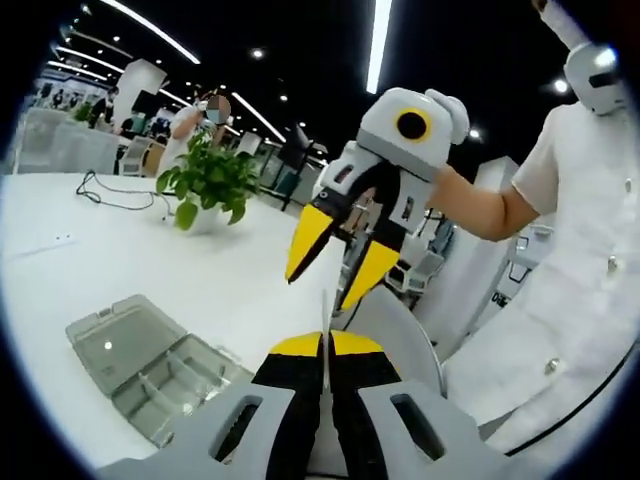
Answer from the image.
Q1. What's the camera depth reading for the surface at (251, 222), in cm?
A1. roughly 105.6 centimetres

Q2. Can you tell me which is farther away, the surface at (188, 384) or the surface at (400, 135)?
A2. the surface at (188, 384)

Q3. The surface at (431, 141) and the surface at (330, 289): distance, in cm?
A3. roughly 63.3 centimetres

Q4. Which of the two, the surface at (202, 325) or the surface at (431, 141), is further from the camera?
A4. the surface at (202, 325)

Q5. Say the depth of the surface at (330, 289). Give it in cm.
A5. roughly 71.1 centimetres

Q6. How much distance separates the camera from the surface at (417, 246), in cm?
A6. roughly 228.5 centimetres

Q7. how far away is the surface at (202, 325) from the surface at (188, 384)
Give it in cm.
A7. roughly 12.7 centimetres

